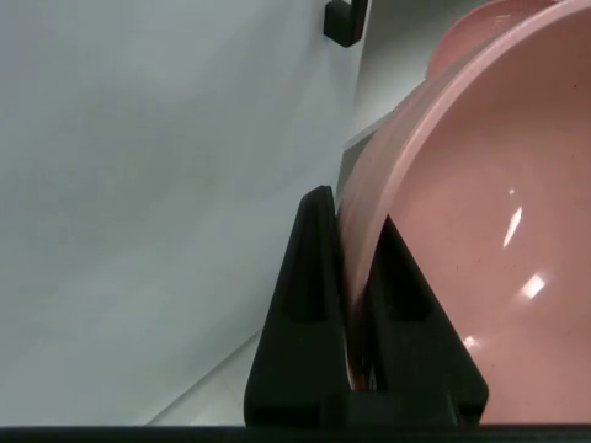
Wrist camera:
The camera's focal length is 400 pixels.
Prompt: Now find how far pixel 251,87 is from the bowl at 537,222. (Unit: centimeters)
Response: 16.7 cm

Prompt: How far into the scene is pixel 251,87, counting from the camera? (Unit: centimeters)
Response: 23.8 cm

Prompt: What distance is there between pixel 108,373 and pixel 272,159? (Unit: centimeters)
Response: 22.9 cm

Prompt: Say how much deeper pixel 33,396 sits than pixel 557,139. (Unit: centimeters)
Response: 13.7 cm

Prompt: What's the camera depth reading for the bowl at 537,222? (Unit: centimeters)
Response: 16.8 cm

Prompt: How far from the camera would you say pixel 272,159 is? (Unit: centimeters)
Response: 30.6 cm

Prompt: How much farther into the scene does pixel 108,373 lie than pixel 206,36? (Unit: centimeters)
Response: 15.2 cm

Prompt: If you stretched a string from pixel 33,396 straight to pixel 557,139, how long would it be? (Unit: centimeters)
Response: 35.4 cm

